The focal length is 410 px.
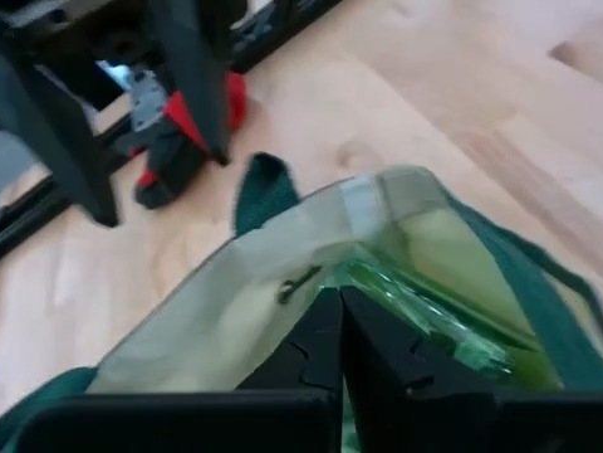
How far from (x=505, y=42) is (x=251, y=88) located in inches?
8.25

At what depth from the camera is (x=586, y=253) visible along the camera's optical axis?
204mm

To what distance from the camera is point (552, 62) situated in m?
0.260

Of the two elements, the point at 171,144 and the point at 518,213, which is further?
the point at 171,144

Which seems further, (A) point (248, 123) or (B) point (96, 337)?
(A) point (248, 123)

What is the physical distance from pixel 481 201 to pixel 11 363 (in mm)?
392

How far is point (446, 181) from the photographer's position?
0.829ft

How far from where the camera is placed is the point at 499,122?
10.07 inches

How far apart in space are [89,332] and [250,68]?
273 mm

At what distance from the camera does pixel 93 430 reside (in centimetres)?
3.6

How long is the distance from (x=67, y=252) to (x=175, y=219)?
127mm

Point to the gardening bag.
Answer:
(268, 290)

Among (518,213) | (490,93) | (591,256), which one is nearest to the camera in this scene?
(591,256)

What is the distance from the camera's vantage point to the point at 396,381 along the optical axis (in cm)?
6.1

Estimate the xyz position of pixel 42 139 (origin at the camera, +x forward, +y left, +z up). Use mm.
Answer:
(109, 70, 24)

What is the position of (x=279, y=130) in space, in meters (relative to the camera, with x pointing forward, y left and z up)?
(0.335, 0.018, 0.079)

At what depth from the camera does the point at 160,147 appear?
33.8 centimetres

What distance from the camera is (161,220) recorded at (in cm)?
34.5
